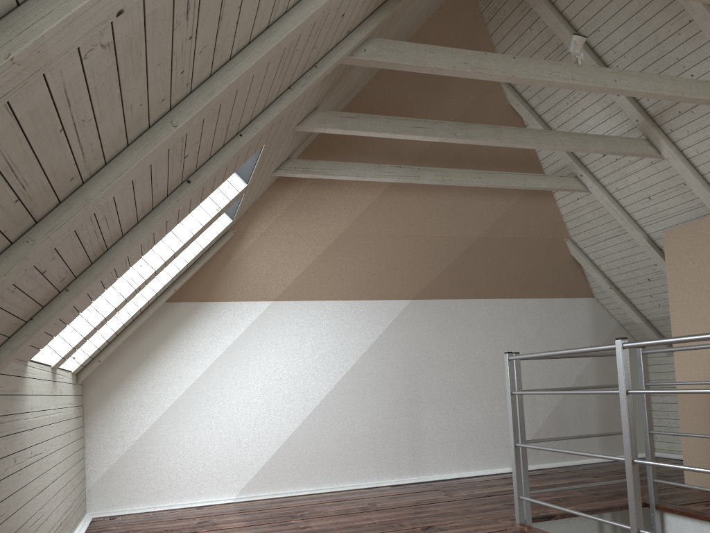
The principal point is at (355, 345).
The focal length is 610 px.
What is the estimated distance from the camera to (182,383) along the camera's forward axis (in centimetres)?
387

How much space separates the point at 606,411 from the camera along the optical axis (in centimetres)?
483

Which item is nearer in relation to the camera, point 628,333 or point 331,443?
point 331,443

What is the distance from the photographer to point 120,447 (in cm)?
373

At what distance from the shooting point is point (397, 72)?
3.52 meters

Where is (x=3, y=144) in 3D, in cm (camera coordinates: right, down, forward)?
(-51, -29, 88)

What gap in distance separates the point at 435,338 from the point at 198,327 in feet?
5.49

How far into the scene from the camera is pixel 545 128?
12.4ft

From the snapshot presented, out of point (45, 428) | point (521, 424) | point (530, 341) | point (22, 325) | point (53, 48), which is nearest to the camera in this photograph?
point (53, 48)

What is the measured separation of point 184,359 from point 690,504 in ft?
9.84

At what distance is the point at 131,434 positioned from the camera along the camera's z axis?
12.3 feet

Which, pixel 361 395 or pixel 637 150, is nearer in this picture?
pixel 637 150

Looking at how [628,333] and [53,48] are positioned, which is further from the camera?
[628,333]

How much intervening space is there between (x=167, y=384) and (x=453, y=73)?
252 centimetres

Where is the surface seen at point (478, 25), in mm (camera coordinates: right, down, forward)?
(706, -1838, 3500)

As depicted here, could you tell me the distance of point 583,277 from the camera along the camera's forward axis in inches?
186

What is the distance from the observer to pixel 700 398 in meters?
3.54

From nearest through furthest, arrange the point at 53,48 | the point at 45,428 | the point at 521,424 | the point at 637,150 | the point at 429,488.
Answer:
1. the point at 53,48
2. the point at 45,428
3. the point at 521,424
4. the point at 637,150
5. the point at 429,488

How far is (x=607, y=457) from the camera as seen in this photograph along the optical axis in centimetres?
234

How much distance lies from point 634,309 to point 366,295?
2077 mm

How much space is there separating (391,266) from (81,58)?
3.39 metres

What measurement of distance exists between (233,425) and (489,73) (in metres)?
2.59

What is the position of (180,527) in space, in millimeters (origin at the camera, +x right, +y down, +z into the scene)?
(-929, 965, 3249)
